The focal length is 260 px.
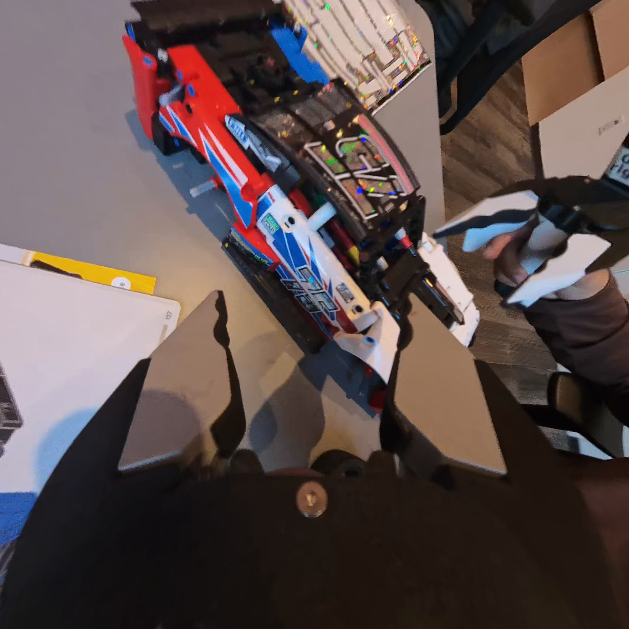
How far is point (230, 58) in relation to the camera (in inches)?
5.69

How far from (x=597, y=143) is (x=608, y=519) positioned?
9.379ft

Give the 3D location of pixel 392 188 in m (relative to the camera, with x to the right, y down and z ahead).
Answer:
(0.046, -0.074, 0.156)

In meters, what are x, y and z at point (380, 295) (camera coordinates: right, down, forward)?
(0.042, -0.012, 0.168)

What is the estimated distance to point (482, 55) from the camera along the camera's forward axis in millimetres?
750

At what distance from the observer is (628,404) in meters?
0.394

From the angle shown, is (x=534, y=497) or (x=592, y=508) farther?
(x=592, y=508)

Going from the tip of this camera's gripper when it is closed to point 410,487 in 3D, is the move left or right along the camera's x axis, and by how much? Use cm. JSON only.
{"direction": "right", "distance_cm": 1.9}

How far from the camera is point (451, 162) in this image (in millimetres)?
1626

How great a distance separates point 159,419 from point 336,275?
0.363 ft

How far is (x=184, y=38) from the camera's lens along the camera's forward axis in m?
0.137

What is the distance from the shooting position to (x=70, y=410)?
0.400 feet

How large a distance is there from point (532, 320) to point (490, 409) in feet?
1.364

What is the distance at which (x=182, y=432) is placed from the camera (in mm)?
65

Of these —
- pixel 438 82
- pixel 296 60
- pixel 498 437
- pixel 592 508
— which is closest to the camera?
pixel 498 437

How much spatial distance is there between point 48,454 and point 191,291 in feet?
0.318

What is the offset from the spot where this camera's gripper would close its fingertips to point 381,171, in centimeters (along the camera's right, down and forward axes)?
(3.9, -6.8, 0.1)

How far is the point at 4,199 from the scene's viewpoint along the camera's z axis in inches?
4.94

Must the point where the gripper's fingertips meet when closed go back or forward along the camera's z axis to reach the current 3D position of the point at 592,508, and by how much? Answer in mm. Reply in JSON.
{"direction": "forward", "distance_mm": 137}

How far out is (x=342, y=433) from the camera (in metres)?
0.196

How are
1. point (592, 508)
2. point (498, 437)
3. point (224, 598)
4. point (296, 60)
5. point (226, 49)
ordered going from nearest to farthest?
point (224, 598)
point (498, 437)
point (226, 49)
point (296, 60)
point (592, 508)

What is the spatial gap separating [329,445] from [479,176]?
2.200m

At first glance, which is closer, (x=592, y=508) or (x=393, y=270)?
(x=393, y=270)

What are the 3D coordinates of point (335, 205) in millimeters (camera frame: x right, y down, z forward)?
(11, -55, 134)

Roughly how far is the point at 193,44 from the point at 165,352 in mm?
167

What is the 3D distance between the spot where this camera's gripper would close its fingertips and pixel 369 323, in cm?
4.0

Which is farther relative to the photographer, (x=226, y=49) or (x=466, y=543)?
(x=226, y=49)
